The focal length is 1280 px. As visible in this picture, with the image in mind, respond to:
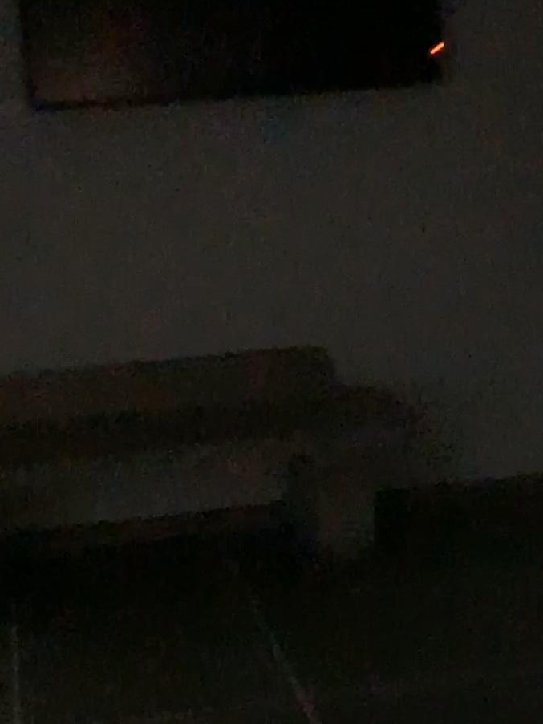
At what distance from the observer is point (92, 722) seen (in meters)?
2.96

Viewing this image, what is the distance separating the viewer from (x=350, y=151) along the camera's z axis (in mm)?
4154

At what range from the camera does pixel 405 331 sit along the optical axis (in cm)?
432

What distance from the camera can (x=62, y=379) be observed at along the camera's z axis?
400cm

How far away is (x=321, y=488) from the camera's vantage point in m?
3.92

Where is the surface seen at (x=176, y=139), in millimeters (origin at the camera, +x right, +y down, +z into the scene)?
(-296, -686, 4040)

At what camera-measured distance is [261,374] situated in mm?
4027

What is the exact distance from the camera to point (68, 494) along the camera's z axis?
3.76 metres

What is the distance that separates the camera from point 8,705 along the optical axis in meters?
3.08

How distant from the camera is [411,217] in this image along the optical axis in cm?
424
